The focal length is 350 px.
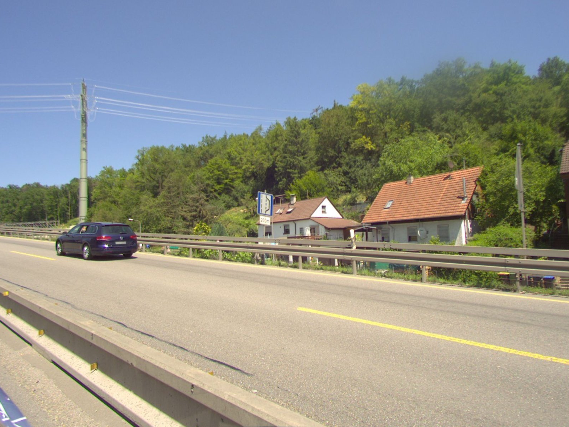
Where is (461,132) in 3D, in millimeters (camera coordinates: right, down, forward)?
(28303, -12559, 57775)

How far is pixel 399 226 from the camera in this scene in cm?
3534

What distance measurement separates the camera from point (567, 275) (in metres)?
7.23

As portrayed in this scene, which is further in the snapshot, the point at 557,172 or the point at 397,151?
the point at 397,151

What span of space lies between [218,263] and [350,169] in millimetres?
60932

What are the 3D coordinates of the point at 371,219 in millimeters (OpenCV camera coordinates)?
(9032, 585, 37308)

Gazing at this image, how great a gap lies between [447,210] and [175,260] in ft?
83.1

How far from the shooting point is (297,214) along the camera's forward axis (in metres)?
48.2

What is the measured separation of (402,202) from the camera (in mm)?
36190

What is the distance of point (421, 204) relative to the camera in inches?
1333

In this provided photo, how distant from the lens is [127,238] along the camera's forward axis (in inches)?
483

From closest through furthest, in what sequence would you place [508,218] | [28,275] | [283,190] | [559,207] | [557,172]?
1. [28,275]
2. [508,218]
3. [557,172]
4. [559,207]
5. [283,190]

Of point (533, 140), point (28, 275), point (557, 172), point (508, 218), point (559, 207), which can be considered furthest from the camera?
point (533, 140)

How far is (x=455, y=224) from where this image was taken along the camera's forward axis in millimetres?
31007

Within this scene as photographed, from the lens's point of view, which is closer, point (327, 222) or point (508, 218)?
point (508, 218)

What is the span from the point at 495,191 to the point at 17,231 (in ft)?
131

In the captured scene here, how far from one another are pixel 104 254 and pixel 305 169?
185ft

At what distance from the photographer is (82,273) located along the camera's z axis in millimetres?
10109

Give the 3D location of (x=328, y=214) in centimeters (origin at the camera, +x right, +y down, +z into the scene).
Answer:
(580, 8, 4781)

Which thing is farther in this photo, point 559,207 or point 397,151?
point 397,151

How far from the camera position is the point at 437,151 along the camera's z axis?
4424cm

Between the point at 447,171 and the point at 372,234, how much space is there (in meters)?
11.2

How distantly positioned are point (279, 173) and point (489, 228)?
46968 millimetres
